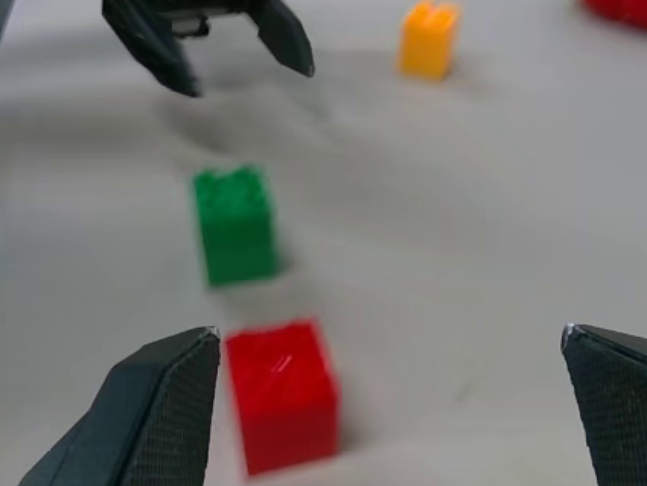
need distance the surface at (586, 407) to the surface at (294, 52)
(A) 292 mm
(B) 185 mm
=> (A) 292 mm
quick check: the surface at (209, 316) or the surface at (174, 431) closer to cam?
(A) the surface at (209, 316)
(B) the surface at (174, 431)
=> (B) the surface at (174, 431)
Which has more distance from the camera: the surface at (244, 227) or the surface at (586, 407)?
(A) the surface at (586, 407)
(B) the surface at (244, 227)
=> (B) the surface at (244, 227)
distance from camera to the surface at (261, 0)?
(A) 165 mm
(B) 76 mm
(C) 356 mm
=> (C) 356 mm
